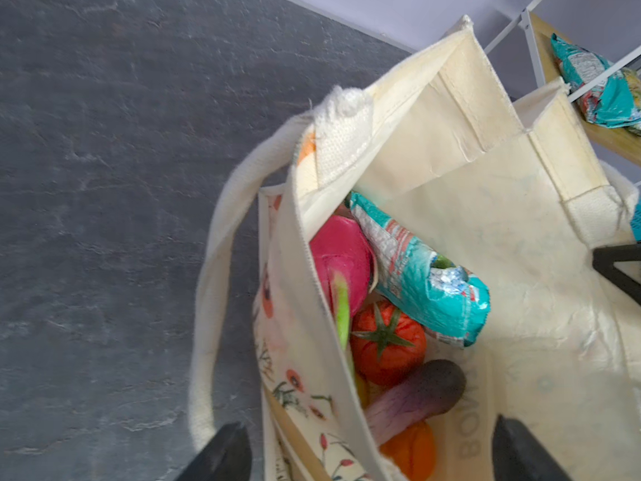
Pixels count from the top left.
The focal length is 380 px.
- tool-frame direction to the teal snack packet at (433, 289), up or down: down
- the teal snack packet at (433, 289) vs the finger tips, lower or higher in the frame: higher
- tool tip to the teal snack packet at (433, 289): 0.215 m
